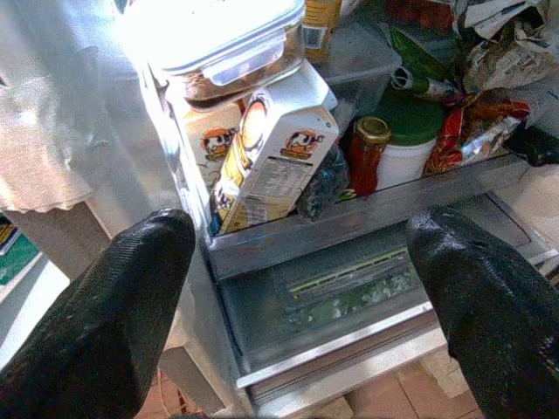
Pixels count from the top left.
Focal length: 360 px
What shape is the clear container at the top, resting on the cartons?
It is a shallow rectangular box with rounded corners.
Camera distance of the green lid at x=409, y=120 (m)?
0.410
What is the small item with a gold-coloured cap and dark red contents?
A glass jar
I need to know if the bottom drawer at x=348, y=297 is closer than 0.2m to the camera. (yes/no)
No.
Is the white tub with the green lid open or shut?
Shut
